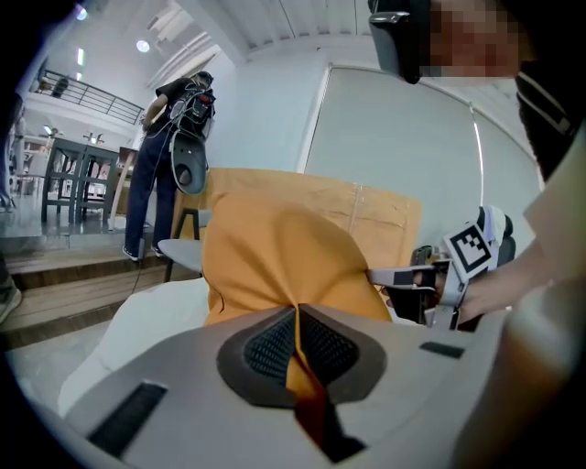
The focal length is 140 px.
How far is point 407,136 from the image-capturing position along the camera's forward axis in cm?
83.8

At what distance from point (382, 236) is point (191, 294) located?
88.8 centimetres

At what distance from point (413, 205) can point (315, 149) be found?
850mm

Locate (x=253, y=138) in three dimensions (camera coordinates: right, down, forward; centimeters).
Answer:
(-34.7, -80.7, 99.6)

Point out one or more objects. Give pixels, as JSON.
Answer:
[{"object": "cushion", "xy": [274, 267]}]

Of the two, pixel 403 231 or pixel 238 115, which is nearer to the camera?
pixel 403 231

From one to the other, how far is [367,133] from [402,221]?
813mm

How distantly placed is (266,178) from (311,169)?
38.2 cm

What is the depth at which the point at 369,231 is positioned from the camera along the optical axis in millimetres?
752

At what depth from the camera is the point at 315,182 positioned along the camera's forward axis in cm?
83.4

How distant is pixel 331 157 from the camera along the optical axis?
101.4 centimetres

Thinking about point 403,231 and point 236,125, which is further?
point 236,125

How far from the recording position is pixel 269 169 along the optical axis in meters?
0.918

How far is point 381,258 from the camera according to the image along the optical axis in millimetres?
732

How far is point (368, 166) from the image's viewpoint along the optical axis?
3.106 feet

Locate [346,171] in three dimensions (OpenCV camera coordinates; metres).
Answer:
(0.407, -0.496, 0.991)

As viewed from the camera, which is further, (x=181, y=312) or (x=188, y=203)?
(x=188, y=203)

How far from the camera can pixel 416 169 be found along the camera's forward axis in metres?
0.847
